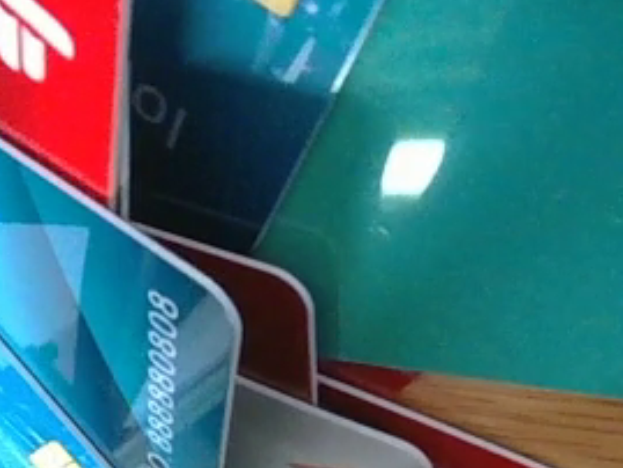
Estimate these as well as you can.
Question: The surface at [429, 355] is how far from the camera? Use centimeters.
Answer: 6.9 centimeters.

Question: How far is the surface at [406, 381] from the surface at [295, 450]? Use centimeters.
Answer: 1.2 centimeters.

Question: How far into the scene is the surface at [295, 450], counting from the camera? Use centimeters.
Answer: 7.8 centimeters.

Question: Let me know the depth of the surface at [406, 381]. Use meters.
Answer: 0.073 meters.

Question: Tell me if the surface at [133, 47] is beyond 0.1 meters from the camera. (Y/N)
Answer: N.

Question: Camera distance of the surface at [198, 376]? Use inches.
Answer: 2.8 inches.

